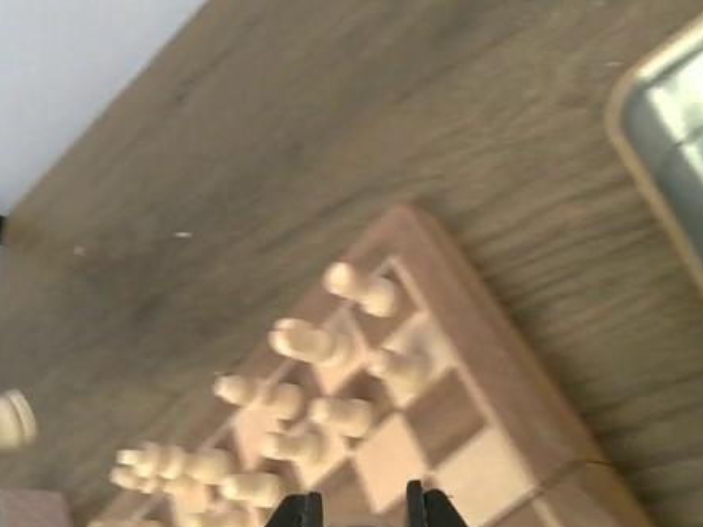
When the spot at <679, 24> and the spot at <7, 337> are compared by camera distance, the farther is the spot at <7, 337>.
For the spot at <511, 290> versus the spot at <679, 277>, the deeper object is the spot at <511, 290>.
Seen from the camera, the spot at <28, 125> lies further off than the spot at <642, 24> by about 45.0 centimetres.
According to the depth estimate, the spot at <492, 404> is 22.4 centimetres from the camera.
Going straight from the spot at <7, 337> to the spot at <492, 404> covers 60.4 centimetres.
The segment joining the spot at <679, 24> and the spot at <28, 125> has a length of 68.1 centimetres.
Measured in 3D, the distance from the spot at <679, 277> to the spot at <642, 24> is 11.3 centimetres.
